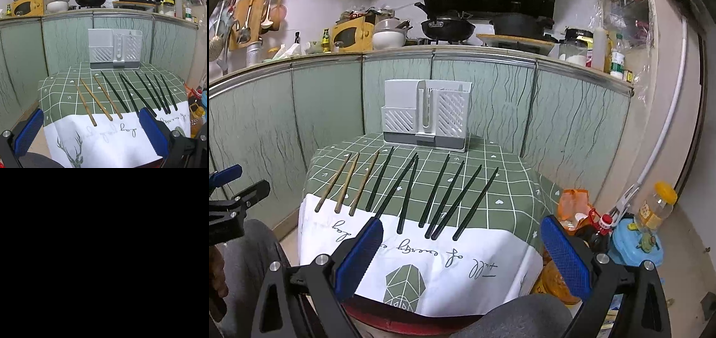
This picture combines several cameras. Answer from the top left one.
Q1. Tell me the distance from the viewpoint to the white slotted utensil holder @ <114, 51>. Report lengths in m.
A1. 0.490 m from the camera.

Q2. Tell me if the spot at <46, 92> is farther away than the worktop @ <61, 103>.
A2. yes

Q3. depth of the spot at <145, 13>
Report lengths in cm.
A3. That's 68.3 cm.

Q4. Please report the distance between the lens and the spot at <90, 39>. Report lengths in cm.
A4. 46.7 cm from the camera.

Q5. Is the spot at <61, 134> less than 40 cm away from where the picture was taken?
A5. yes

